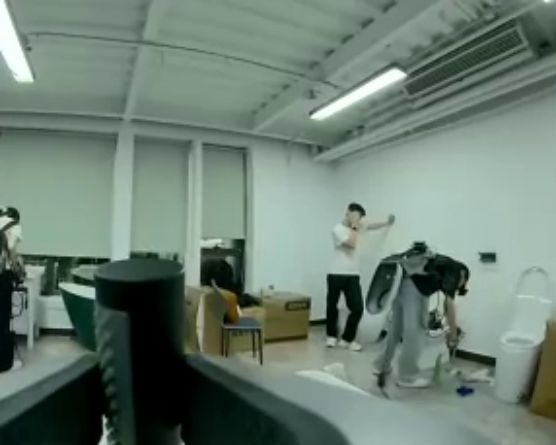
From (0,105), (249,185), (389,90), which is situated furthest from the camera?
(249,185)

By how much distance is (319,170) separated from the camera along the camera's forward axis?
462.6cm

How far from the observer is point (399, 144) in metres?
3.847

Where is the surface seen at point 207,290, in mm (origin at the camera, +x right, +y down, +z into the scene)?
(-704, 720, 3006)

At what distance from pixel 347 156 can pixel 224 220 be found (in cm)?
208.8

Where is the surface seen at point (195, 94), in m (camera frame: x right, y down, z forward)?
(-0.837, -1.439, 3.030)

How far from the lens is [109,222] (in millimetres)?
2990

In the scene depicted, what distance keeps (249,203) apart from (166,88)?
6.094 ft

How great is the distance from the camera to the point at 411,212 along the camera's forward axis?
3.707 m

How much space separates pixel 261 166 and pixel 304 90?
1.388 metres

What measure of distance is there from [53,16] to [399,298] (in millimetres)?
3438

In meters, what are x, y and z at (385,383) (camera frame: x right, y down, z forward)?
(0.957, 1.288, 2.418)

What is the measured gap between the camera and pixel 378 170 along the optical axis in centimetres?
412.4

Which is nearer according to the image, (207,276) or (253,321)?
(253,321)

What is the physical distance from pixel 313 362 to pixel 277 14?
3.041 metres

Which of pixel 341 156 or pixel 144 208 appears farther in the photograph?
pixel 341 156

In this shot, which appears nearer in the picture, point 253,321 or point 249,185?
point 253,321

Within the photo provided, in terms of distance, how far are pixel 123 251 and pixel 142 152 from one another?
1264mm

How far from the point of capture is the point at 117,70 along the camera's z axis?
2280mm

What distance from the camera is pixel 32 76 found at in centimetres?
160.7

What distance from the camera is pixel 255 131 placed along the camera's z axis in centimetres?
376.4

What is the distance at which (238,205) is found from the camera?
158.49 inches

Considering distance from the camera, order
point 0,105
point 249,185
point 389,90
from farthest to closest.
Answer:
1. point 249,185
2. point 389,90
3. point 0,105
